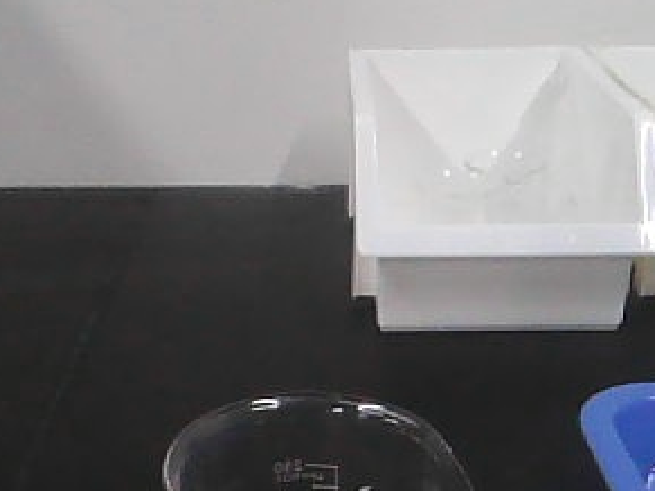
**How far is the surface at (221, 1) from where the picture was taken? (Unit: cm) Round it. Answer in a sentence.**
The depth of the surface at (221, 1) is 78cm.

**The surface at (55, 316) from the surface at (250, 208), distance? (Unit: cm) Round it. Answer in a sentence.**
A string stretched from the surface at (55, 316) to the surface at (250, 208) would measure 20cm.

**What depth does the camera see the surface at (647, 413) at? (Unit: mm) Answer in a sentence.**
From the lens, the surface at (647, 413) is about 449mm away.

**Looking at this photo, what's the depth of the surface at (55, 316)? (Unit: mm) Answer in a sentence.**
Along the camera's viewing axis, the surface at (55, 316) is 606mm out.

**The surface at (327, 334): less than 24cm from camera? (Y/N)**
N

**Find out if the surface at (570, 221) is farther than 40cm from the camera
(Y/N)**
Y

